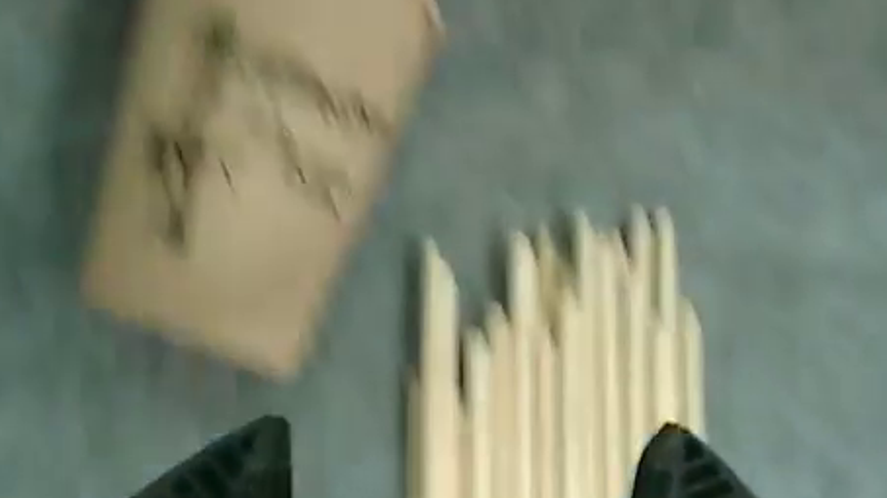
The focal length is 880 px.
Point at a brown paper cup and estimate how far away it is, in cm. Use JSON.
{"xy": [280, 61], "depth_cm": 19.4}
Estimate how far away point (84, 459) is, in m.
0.225
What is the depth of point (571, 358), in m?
0.238
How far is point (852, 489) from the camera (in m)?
0.240
